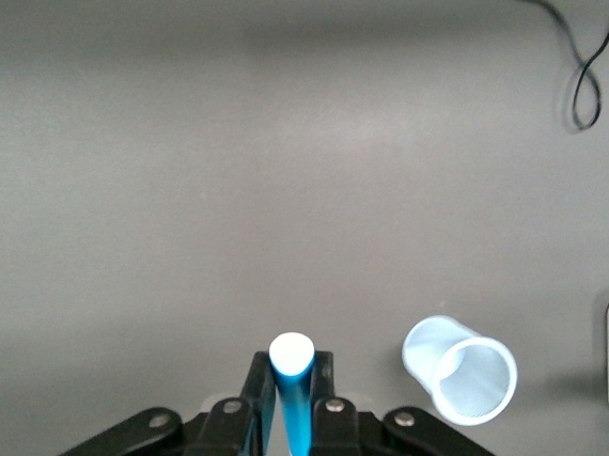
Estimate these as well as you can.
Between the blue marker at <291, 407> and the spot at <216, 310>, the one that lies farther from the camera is the spot at <216, 310>.
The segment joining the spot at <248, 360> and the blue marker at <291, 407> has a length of 34 centimetres.
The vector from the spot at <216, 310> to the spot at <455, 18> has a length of 43 centimetres.
